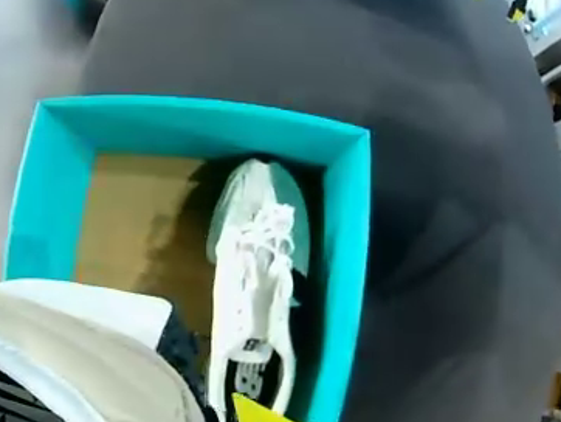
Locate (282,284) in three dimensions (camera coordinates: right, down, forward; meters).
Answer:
(0.003, 0.064, 0.282)

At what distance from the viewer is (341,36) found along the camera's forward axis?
47.4 cm

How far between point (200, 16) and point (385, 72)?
292 mm

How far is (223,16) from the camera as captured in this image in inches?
17.35

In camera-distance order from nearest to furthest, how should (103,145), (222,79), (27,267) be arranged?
1. (27,267)
2. (103,145)
3. (222,79)

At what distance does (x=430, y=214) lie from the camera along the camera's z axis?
44.6cm

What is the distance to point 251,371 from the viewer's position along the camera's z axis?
0.306 m

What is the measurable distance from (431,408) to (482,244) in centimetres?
26.5

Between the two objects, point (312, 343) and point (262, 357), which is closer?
point (262, 357)

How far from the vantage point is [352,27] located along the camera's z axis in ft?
1.587

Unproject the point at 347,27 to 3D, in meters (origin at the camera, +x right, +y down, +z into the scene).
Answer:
(0.128, -0.307, 0.482)

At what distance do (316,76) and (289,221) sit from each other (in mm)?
260

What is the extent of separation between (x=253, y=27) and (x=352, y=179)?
305mm

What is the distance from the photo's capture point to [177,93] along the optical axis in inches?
15.82

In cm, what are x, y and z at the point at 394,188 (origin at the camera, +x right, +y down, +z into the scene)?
(16.0, -3.5, 44.0)

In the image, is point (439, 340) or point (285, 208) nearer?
point (285, 208)

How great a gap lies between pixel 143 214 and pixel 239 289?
163 mm

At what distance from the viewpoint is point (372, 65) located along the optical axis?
1.554 ft

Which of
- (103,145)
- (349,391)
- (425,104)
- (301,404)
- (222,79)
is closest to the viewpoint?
(301,404)

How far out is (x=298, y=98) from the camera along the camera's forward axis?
17.06 inches

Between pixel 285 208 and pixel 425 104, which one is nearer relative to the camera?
pixel 285 208

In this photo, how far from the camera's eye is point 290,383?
26.8 centimetres

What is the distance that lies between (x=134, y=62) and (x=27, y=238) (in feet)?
0.960
